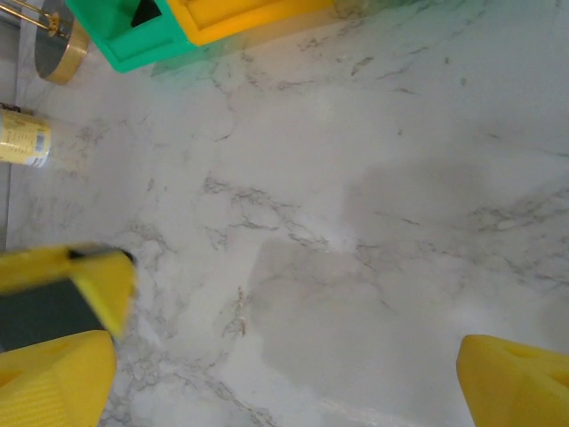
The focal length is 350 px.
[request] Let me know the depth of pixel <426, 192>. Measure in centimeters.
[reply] Depth: 18 cm.
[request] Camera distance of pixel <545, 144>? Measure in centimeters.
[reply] Maybe 15 cm.
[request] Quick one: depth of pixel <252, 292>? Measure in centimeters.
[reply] About 24 cm.
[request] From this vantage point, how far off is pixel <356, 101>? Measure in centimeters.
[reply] Close to 20 cm.
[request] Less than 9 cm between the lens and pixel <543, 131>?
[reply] nope
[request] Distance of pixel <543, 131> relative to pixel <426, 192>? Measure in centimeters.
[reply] Around 5 cm, point to point.
